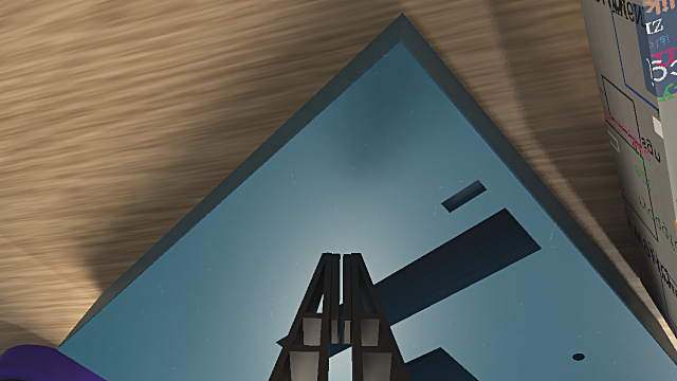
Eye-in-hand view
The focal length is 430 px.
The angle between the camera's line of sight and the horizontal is 57 degrees.
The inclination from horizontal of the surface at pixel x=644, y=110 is 90 degrees.
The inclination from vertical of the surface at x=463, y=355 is 90 degrees.
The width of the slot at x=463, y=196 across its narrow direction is 0.2 inches.
